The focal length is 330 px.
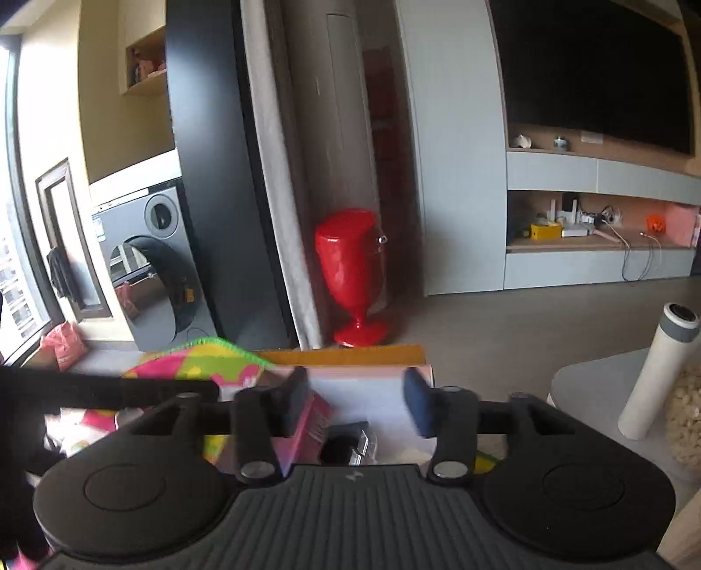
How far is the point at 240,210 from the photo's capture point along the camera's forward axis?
1.16 meters

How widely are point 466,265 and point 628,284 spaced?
1.19 m

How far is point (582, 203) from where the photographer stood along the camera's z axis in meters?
1.68

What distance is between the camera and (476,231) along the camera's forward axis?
156.6 centimetres

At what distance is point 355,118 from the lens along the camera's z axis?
49.46 inches

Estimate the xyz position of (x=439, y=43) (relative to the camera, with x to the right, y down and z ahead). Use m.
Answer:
(0.395, -1.185, 1.152)

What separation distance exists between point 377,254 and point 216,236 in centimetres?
64.8

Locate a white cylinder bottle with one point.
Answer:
[657,373]

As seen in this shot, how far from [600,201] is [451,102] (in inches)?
49.90

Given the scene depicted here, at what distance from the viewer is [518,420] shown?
2.76 inches

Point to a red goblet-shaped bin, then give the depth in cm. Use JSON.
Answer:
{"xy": [355, 280], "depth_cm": 122.7}

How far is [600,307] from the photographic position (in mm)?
1437

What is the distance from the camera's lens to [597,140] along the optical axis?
1363 millimetres

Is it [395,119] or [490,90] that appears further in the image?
[395,119]

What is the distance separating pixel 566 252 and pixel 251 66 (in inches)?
69.95

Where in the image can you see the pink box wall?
[313,421]

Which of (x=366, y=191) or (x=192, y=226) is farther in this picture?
(x=366, y=191)

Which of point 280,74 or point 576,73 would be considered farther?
point 576,73

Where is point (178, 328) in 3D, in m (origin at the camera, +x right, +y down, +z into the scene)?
(-0.779, 0.140, 1.284)

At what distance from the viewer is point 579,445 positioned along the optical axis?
0.06 meters
